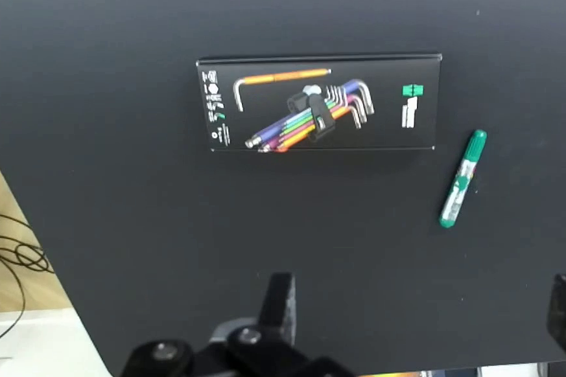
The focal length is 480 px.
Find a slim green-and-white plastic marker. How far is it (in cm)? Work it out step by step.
Pixel: (463, 181)
Endpoints: (444, 227), (481, 130)
Apparent span = √((481 - 444)² + (227 - 130)²) = 104 px
True span ≈ 12.0 cm
Depth = focal length × true span / apparent span = 480 × 12.0 / 104 = 55.4 cm
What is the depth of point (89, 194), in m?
0.593
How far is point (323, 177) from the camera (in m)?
0.564
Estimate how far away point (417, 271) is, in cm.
62.2
